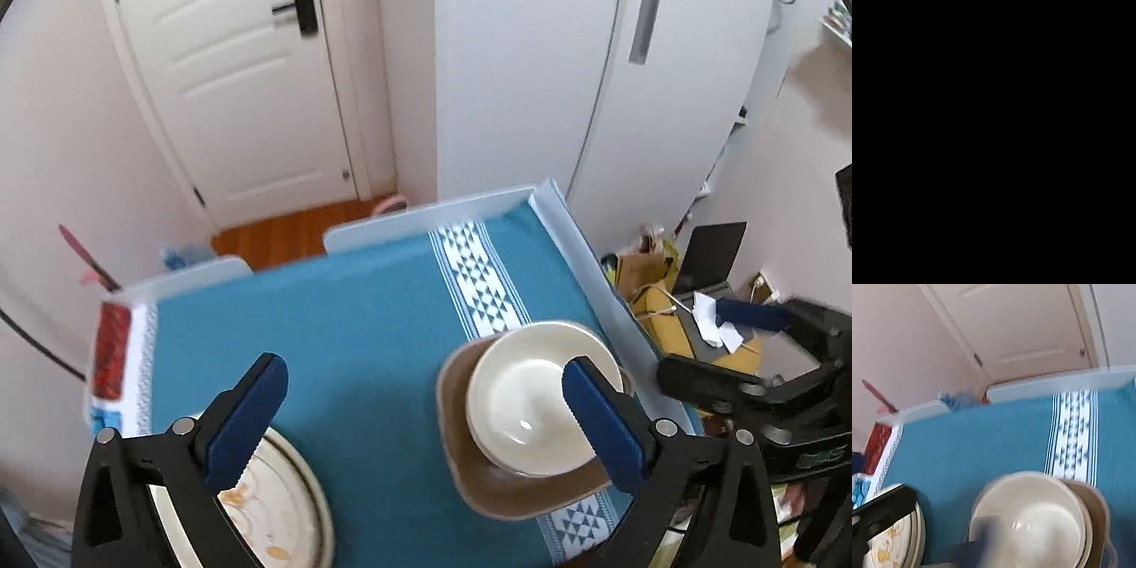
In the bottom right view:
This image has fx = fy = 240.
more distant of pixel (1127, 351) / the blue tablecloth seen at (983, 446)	pixel (1127, 351)
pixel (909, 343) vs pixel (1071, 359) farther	pixel (1071, 359)
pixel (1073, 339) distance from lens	133 cm
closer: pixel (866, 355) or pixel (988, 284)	pixel (866, 355)
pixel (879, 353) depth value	109 cm
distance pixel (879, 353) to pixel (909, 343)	21 cm
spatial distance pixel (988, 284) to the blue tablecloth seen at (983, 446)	116 cm
